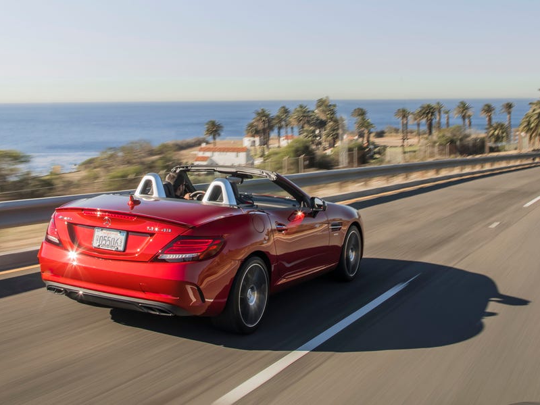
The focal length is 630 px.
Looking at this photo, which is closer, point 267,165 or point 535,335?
point 535,335

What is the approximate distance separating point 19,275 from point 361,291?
3.88 metres

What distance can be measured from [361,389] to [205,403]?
1.09 m

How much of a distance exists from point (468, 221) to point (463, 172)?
16.6 meters

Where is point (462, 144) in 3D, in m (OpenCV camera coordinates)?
(19.60, -5.92, 64.89)

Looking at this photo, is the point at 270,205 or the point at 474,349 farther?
the point at 270,205

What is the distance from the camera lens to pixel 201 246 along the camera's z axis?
191 inches

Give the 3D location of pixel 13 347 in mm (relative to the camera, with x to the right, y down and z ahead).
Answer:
(-1994, 1128, 4861)

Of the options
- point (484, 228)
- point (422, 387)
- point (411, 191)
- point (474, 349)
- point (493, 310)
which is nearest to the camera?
point (422, 387)

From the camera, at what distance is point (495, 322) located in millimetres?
6052

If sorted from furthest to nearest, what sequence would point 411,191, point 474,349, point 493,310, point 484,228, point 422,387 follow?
point 411,191
point 484,228
point 493,310
point 474,349
point 422,387

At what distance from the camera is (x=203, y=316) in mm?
4973

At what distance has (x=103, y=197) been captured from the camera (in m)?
5.68

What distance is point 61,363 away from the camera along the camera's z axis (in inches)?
179

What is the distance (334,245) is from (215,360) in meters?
2.61

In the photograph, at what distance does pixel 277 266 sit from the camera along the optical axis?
577cm

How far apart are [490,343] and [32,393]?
12.0 ft

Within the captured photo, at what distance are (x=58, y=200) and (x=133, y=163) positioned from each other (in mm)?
10948

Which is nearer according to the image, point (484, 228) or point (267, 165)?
point (484, 228)

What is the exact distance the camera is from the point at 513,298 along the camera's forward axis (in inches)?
279

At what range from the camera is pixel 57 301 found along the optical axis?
624cm

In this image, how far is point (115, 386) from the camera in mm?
4159

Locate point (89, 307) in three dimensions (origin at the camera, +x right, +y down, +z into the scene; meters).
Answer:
(-1.72, 1.01, 5.99)
